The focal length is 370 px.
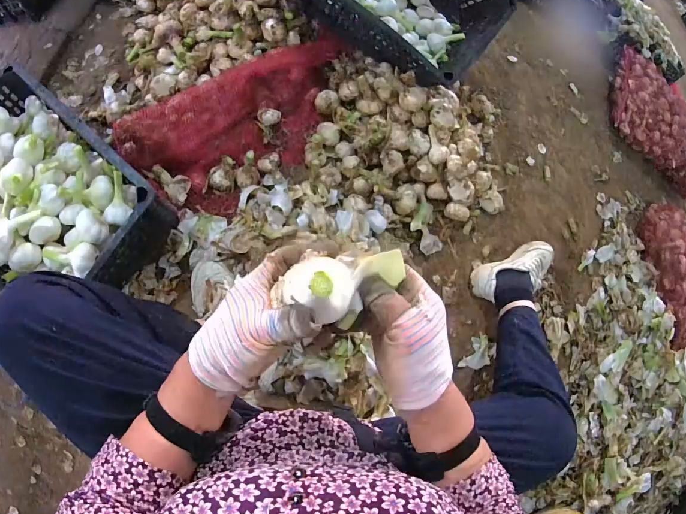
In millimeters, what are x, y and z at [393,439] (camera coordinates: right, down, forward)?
(59, 188, 352)

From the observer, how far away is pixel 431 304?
0.31 metres

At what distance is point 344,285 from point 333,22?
683 millimetres

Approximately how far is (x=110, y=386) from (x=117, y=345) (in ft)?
0.14

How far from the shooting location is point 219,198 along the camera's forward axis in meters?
0.70

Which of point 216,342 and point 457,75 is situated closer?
point 216,342

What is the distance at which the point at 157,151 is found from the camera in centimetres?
65.5

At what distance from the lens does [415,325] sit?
297 millimetres

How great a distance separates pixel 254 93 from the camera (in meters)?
0.71

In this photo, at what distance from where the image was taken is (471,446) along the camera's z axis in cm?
30.8

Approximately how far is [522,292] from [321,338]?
1.842 feet

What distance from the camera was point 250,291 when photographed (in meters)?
0.30

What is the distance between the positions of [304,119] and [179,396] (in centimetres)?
65.3

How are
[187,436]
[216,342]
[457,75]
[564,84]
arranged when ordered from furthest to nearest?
[564,84]
[457,75]
[187,436]
[216,342]

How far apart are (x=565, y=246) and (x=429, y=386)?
2.582 feet

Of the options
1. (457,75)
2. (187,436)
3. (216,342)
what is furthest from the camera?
(457,75)

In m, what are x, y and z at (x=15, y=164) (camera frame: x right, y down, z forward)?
(-0.505, -0.166, 0.402)

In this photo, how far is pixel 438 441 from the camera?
306mm

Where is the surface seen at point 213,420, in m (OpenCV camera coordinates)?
(-0.116, 0.151, 0.303)

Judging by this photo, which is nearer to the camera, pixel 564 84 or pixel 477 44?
pixel 477 44

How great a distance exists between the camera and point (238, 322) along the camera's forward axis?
0.29 metres

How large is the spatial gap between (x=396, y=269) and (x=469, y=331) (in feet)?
1.80
